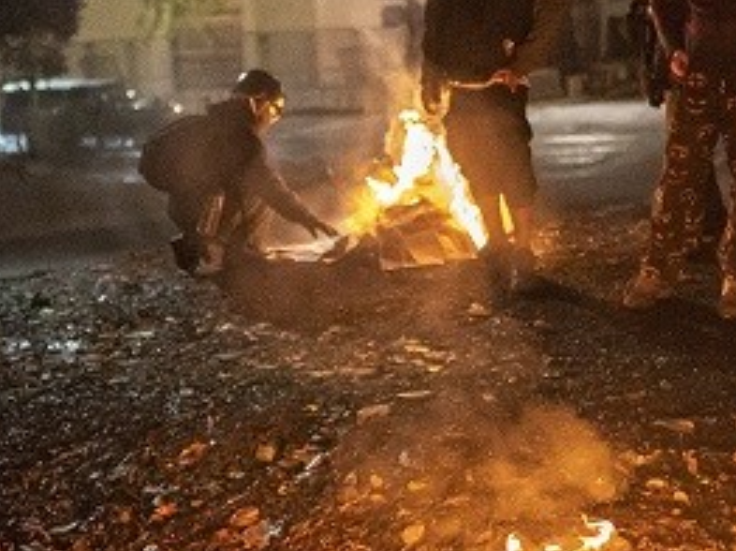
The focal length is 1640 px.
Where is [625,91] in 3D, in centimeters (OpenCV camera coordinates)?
(684, -488, 4401)

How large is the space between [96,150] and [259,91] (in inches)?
935

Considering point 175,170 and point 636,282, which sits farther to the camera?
point 175,170

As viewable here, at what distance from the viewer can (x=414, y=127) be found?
10.3 m

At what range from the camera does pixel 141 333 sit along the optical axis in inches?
336

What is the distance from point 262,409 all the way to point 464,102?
7.02ft

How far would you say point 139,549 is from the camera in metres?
5.92

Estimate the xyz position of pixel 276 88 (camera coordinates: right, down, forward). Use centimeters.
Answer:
(-54, -110, 980)

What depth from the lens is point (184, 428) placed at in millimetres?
6739

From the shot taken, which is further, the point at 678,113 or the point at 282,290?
the point at 282,290

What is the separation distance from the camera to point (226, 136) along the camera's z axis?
9899 mm

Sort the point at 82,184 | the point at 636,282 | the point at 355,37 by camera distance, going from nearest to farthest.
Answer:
the point at 636,282 < the point at 82,184 < the point at 355,37

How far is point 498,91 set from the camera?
8066 mm

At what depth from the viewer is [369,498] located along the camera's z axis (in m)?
5.97

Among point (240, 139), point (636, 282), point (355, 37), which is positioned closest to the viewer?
point (636, 282)

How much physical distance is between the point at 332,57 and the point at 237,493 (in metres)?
46.1

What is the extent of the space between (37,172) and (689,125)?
21.7 m

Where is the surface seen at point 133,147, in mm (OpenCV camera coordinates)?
(-4863, -2638, 34237)

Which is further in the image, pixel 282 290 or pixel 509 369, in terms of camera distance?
pixel 282 290

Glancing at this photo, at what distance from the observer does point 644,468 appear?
5.93 metres

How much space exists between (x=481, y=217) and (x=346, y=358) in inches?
56.7

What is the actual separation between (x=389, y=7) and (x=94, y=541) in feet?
161

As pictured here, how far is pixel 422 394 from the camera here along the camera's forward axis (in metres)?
6.67
